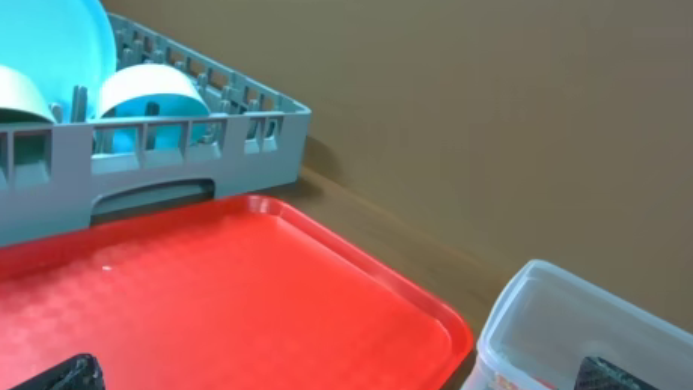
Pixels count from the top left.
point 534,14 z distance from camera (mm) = 551
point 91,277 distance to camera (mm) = 379
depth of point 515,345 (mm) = 436
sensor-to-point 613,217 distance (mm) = 546
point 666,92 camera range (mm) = 501
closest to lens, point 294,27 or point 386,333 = point 386,333
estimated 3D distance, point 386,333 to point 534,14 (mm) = 388
